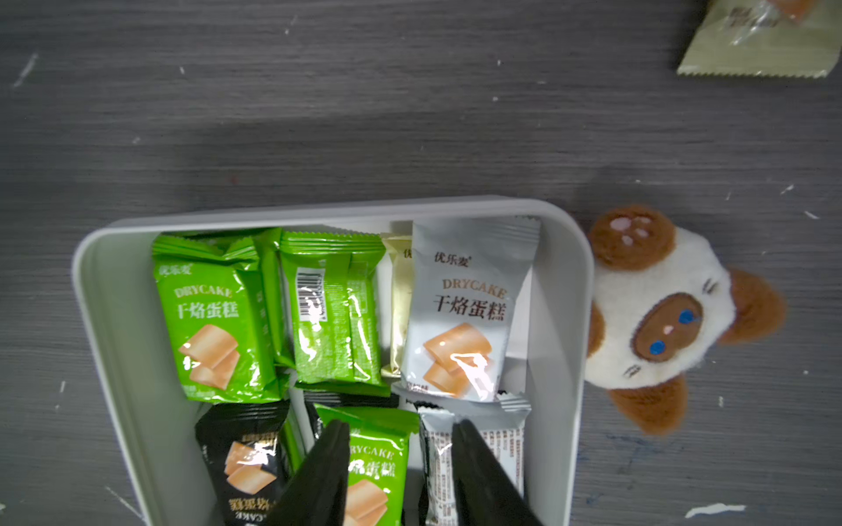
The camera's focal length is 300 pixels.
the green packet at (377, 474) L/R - Left.
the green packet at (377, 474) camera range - 15 cm.
